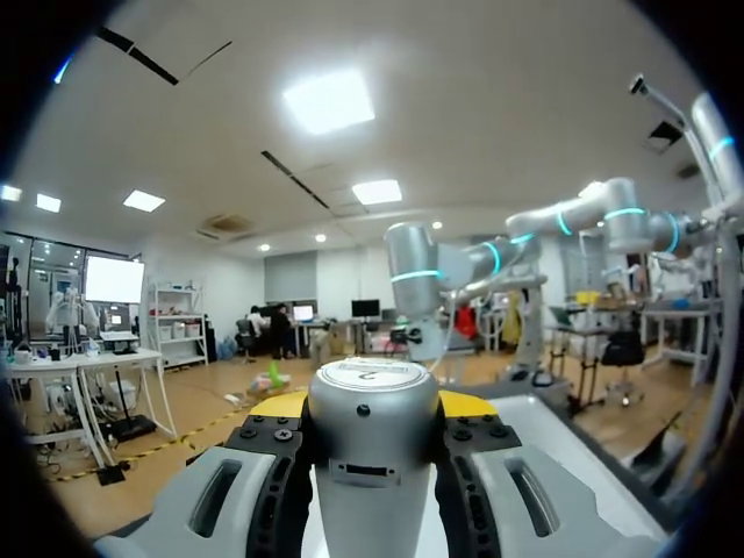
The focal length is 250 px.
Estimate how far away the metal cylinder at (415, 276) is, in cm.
50.8
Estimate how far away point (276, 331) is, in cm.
478.5
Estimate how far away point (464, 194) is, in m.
3.388
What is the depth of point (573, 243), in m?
3.862
